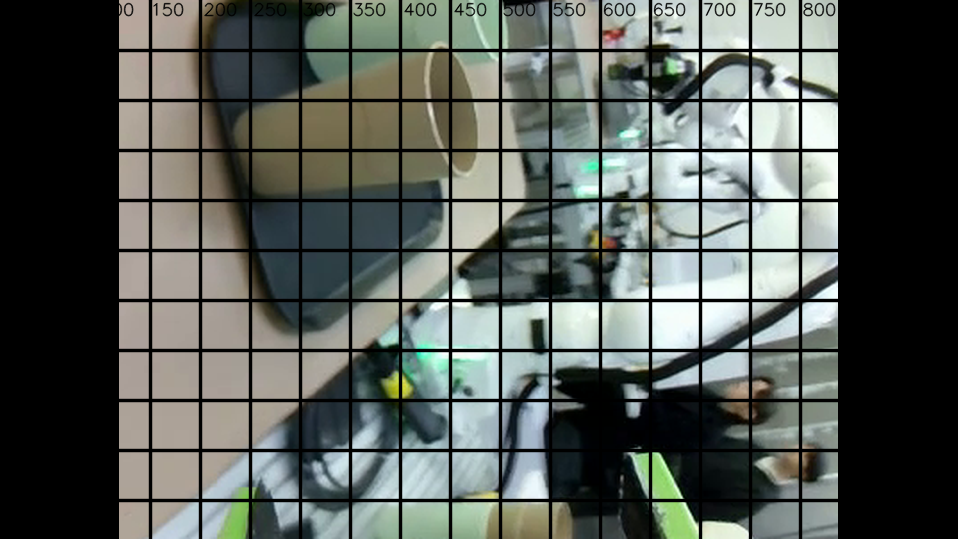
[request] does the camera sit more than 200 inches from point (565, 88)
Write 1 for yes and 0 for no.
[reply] 0
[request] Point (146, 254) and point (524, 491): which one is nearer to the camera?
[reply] Point (146, 254).
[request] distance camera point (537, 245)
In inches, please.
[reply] Approximately 102.3 inches.
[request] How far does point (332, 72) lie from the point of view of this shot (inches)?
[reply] Approximately 20.6 inches.
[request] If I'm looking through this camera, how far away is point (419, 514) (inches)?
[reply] Approximately 31.8 inches.
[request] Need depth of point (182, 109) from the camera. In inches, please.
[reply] Approximately 15.1 inches.
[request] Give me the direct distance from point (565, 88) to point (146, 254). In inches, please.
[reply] Approximately 121.9 inches.
